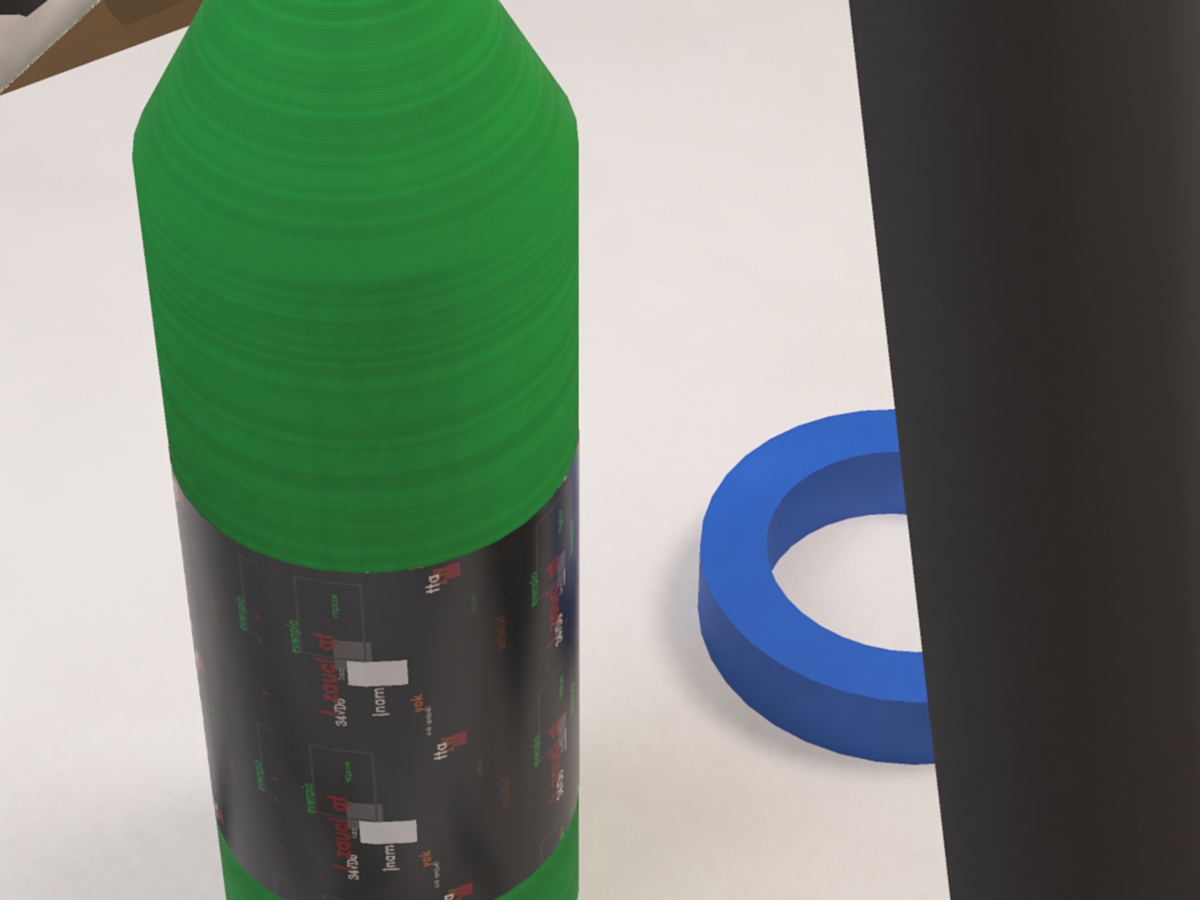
Is it the spot at pixel (959, 210) or the spot at pixel (383, 630) that's closer to the camera?
=> Closer: the spot at pixel (959, 210)
From the camera, how far is the spot at pixel (66, 675)?
=> Looks like 80.5 cm.
farther from camera: the spot at pixel (842, 301) than the spot at pixel (208, 309)?
=> Yep.
Next, the distance between the spot at pixel (458, 557) and the spot at pixel (842, 301).
=> I'd say 32.5 cm.
how far away is the spot at pixel (930, 863) from the camera in this shot
=> Somewhere near 75.9 cm.
Could you estimate how far the spot at pixel (458, 557) is from the camera?
=> Close to 61.9 cm.
Measure the straight-line distance from the spot at pixel (208, 309) to the spot at pixel (66, 675).
=> That's roughly 25.0 cm.
